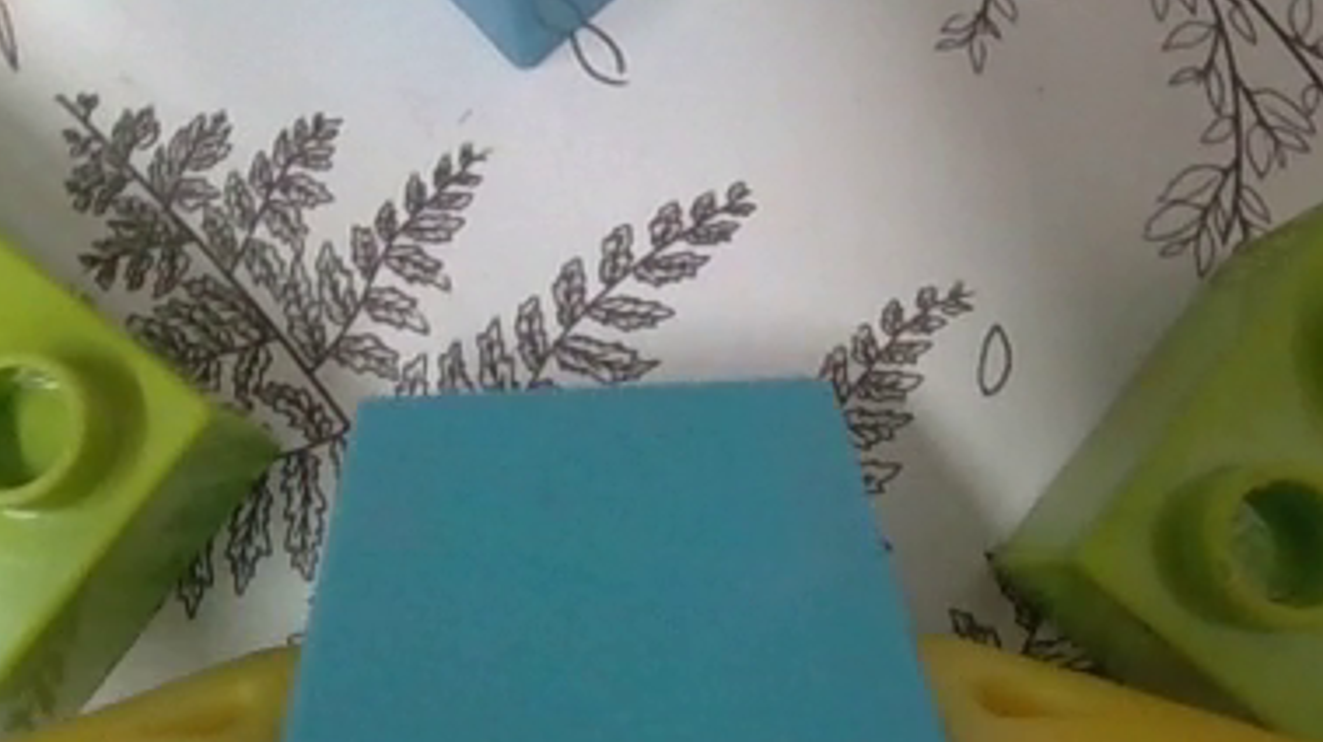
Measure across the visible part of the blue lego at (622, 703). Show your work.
Actual size: about 3.2 cm
Endpoints: (292, 703), (932, 703)
Size in pixels = 932 - 292 = 640 px
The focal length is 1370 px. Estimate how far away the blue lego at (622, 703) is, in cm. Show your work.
Depth = focal length * actual size / size in pixels = 1370 * 3.2 / 640 = 6.8 cm
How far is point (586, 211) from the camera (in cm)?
10.6
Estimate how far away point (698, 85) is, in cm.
10.9
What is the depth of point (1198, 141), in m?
0.11
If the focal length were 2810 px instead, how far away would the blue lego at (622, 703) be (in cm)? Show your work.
Depth = focal length * actual size / size in pixels = 2810 * 3.2 / 640 = 14.1 cm
